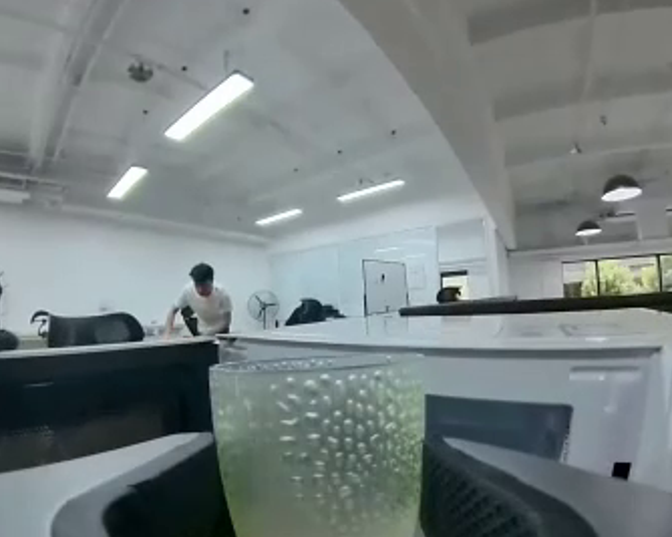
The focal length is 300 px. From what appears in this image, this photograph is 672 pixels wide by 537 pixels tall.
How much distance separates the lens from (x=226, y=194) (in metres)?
7.312

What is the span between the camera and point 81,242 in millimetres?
4985

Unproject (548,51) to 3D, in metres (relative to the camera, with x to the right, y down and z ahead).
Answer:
(2.695, -2.766, 3.011)

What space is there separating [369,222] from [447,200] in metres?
1.897

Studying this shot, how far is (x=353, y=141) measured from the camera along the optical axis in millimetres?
5506

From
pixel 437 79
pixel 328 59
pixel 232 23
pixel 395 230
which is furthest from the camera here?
pixel 395 230

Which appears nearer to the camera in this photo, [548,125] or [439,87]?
[439,87]

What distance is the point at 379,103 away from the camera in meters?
4.420

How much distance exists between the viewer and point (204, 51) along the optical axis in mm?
3014

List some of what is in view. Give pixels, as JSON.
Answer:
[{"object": "clear dimpled cup", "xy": [318, 483]}]

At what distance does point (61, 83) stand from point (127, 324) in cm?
365.9

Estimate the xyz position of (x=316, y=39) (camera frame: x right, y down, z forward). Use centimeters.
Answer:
(-19.2, -268.1, 311.4)

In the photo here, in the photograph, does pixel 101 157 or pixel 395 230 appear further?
pixel 395 230

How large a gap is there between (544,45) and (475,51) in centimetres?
89.2

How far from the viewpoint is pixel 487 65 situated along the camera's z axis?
3.426m

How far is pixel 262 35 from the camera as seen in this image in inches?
116.30

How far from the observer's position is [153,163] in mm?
5361

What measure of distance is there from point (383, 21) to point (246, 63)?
2.955m
